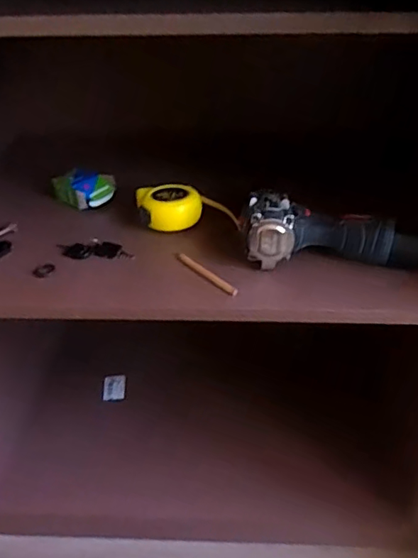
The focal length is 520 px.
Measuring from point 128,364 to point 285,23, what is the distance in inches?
28.28

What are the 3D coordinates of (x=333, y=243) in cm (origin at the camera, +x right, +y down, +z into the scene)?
(14.1, -4.0, 58.0)

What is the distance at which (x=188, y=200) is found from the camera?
65.8cm

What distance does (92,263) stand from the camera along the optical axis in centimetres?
61.8

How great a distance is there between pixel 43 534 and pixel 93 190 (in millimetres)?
551

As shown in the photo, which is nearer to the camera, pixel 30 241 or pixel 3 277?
pixel 3 277

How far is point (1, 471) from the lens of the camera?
2.789 ft

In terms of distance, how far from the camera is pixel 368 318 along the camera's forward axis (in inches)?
21.82

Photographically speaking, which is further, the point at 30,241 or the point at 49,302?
the point at 30,241

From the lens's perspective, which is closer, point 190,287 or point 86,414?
point 190,287

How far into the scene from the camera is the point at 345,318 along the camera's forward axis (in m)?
0.561

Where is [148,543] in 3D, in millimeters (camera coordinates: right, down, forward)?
(-94, 413, 796)

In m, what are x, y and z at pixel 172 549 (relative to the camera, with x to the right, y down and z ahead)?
(-0.057, 0.426, 0.803)

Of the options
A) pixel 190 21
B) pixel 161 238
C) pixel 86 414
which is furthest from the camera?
pixel 86 414

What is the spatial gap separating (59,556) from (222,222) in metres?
0.566

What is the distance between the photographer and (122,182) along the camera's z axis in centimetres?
75.4

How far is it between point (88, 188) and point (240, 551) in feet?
2.024

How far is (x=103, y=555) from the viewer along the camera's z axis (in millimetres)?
767

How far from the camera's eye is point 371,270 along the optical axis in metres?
0.590

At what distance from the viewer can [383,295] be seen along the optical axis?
58.1 centimetres

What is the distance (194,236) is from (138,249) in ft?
0.238

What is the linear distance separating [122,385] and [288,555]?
0.431 metres

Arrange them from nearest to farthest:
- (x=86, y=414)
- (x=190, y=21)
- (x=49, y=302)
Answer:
1. (x=190, y=21)
2. (x=49, y=302)
3. (x=86, y=414)
